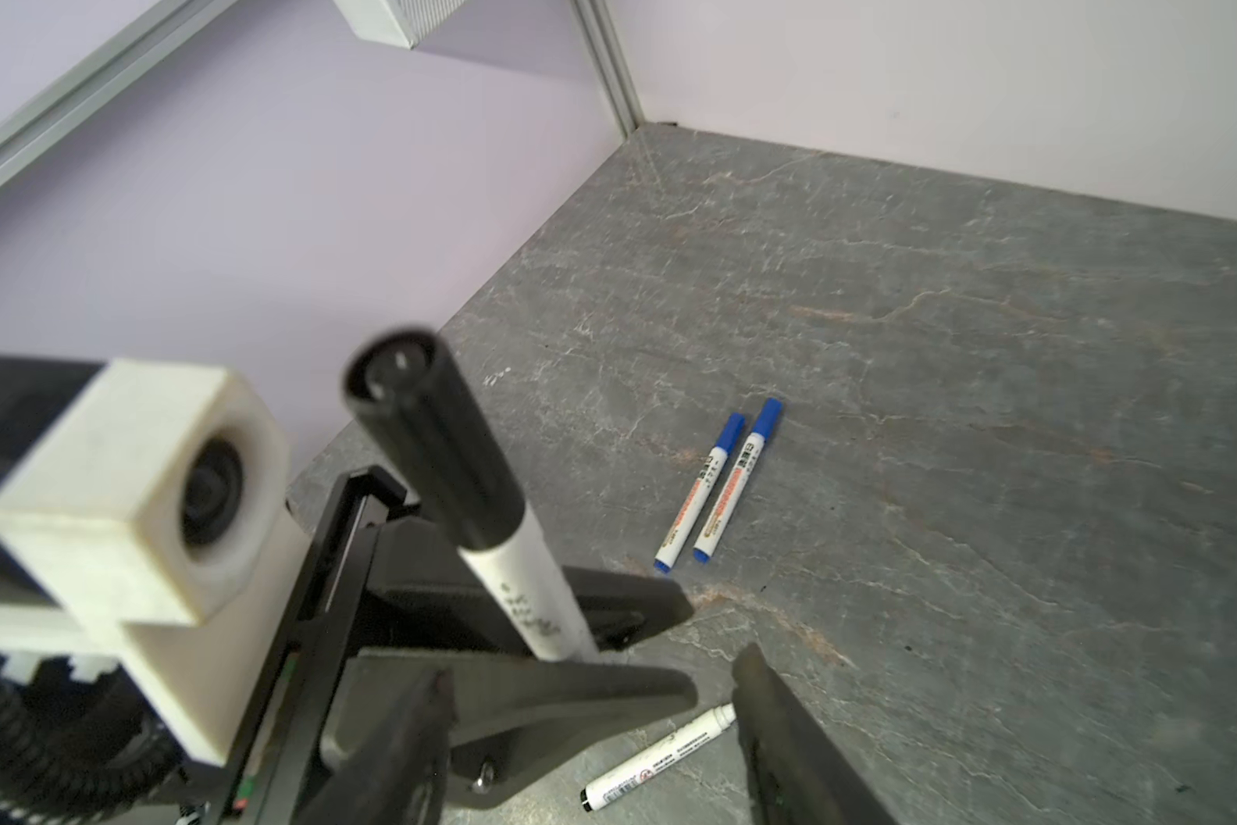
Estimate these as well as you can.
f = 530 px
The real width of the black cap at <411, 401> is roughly 1.2 cm.
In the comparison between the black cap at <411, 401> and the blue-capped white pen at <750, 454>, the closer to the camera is the black cap.
